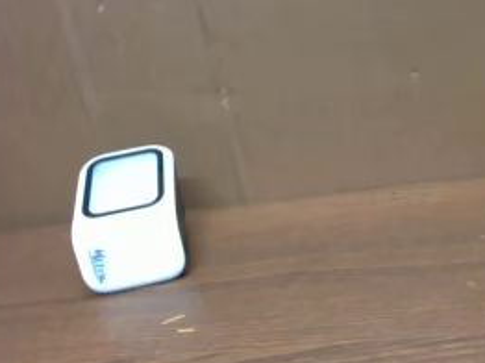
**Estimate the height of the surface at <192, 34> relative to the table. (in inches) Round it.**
7 inches

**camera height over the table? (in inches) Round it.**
10 inches

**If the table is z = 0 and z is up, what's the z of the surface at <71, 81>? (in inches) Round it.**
6 inches

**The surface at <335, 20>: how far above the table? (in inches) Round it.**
7 inches

